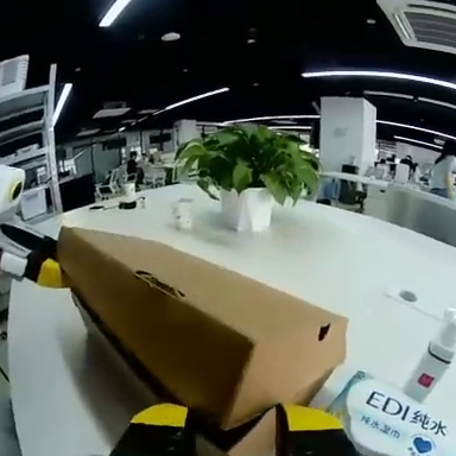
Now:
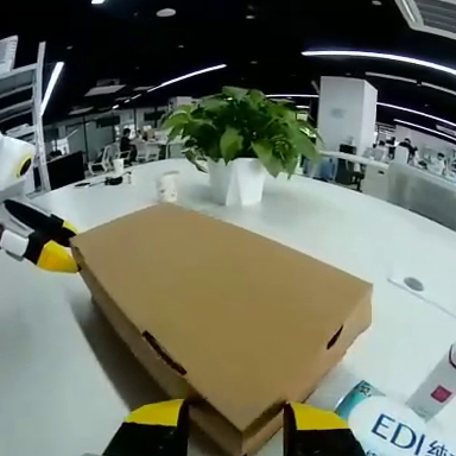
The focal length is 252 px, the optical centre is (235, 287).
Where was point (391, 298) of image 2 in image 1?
[386, 309]
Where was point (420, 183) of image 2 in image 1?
[418, 200]
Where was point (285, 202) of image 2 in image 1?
[292, 226]
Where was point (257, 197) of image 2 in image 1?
[266, 223]
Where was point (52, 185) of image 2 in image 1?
[64, 207]
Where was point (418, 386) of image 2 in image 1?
[408, 377]
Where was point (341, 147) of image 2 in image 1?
[343, 168]
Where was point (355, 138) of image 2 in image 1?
[357, 157]
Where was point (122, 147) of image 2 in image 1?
[129, 170]
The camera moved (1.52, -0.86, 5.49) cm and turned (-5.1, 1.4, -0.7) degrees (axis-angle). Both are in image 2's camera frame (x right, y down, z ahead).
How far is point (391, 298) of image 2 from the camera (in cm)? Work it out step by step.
In image 1: (386, 309)
Lens distortion: too large to triangulate
Estimated depth ≈ 31.5 cm
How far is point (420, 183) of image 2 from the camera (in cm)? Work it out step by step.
In image 1: (418, 200)
Lens distortion: too large to triangulate
Estimated depth ≈ 73.7 cm
